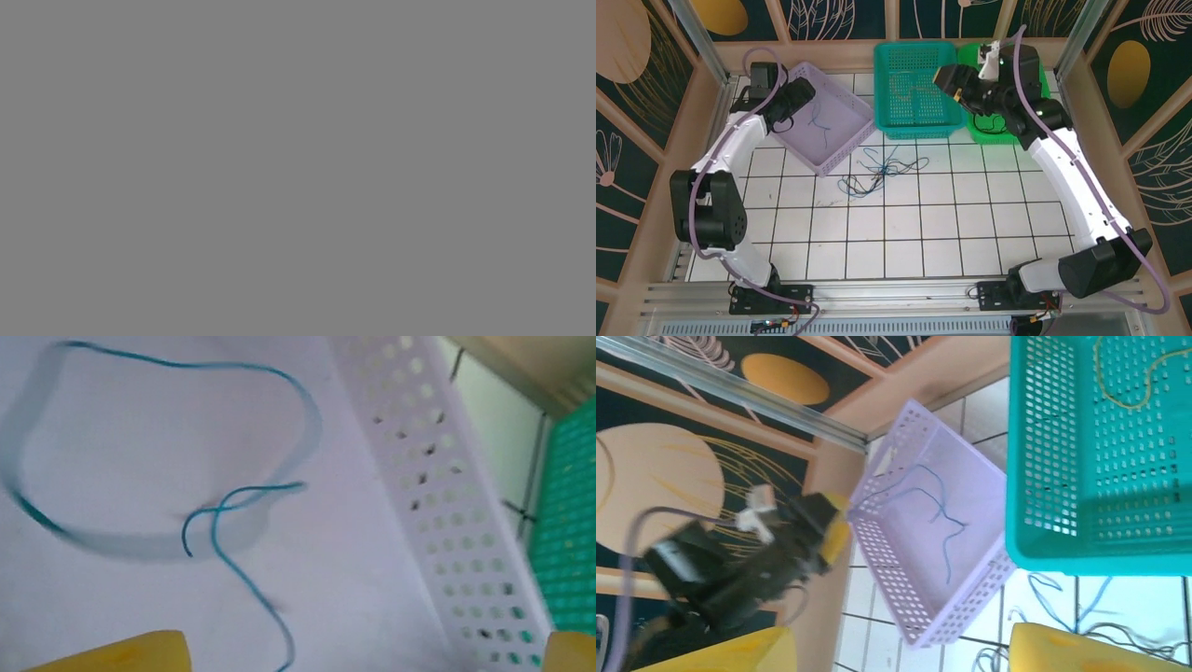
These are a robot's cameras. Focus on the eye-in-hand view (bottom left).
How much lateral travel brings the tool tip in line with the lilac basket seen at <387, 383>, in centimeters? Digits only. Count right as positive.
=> 1.4
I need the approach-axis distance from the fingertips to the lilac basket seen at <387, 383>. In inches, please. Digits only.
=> 8.6
